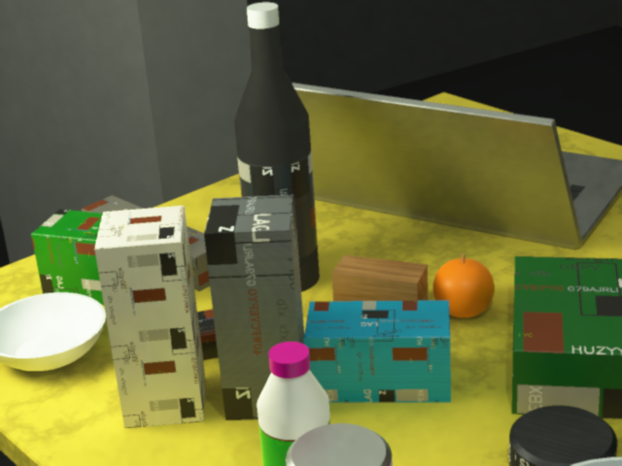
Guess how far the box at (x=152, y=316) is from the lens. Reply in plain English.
From the lens, the box at (x=152, y=316) is about 0.98 m away.

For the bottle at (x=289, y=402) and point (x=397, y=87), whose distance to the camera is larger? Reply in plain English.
Of the bottle at (x=289, y=402) and point (x=397, y=87), the one with the larger depth is point (x=397, y=87).

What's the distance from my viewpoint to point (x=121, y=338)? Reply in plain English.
From the viewpoint of this photo, point (x=121, y=338) is 0.99 m away.

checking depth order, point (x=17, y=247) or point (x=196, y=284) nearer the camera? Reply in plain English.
Of point (x=196, y=284) and point (x=17, y=247), the one nearer the lens is point (x=196, y=284).

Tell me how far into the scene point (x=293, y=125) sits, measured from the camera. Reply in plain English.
The distance from the camera to point (x=293, y=125) is 1.15 m.

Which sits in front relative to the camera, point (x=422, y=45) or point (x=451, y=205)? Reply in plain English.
Between point (x=422, y=45) and point (x=451, y=205), the lens is nearest to point (x=451, y=205).

